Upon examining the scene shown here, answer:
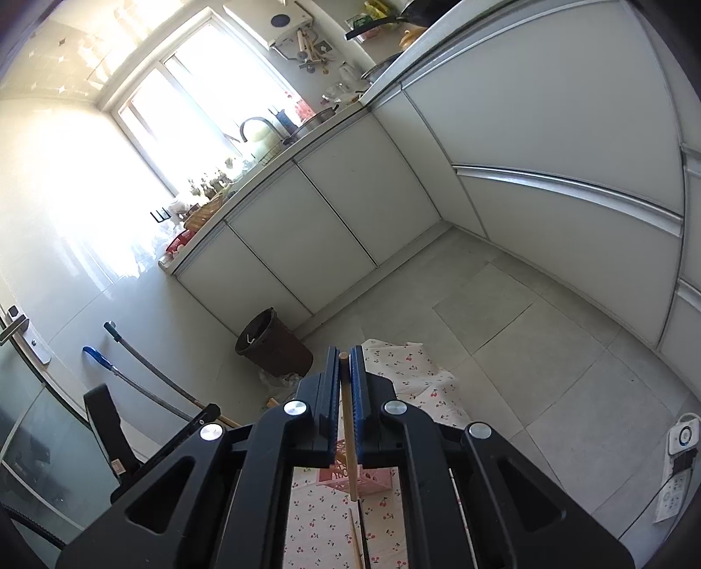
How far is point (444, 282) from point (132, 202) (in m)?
1.659

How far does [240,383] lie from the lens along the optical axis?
1.124 m

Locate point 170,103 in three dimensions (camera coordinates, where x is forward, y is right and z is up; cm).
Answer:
(128.5, -125.9, 133.8)

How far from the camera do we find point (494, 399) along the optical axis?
582mm

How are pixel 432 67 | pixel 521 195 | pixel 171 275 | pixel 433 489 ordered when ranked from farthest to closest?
pixel 171 275 > pixel 521 195 > pixel 432 67 > pixel 433 489

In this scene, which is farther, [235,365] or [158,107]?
[158,107]

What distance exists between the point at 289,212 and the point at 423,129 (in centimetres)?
65.8

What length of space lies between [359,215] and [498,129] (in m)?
0.791

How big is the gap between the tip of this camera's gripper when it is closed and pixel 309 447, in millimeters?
66

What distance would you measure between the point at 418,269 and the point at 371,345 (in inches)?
26.87

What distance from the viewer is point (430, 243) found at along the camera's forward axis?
1317mm

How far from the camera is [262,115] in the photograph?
4.152ft

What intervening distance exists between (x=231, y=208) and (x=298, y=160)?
1.163 feet

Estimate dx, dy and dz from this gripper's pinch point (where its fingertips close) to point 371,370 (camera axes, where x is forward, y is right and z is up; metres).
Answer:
(0.443, 0.055, -0.142)

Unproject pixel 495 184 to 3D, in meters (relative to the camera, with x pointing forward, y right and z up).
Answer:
(0.614, 0.410, 0.287)

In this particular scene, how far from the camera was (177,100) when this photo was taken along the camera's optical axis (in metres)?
1.287

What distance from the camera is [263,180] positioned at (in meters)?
1.048

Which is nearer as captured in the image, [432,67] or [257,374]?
[432,67]

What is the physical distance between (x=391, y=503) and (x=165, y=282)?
1245mm

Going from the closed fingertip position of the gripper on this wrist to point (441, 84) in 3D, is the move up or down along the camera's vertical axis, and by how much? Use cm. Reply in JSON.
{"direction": "up", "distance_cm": 52.5}

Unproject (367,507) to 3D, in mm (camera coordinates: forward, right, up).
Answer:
(334, 36, -358)

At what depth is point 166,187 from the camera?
1521 millimetres

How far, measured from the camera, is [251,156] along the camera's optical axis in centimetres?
148.9

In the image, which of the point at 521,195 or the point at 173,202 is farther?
the point at 173,202

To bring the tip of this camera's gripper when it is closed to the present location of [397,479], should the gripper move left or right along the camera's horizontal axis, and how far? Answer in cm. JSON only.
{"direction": "right", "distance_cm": 8.2}

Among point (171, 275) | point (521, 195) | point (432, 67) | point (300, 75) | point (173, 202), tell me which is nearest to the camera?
point (432, 67)

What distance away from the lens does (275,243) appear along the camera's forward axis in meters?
1.176
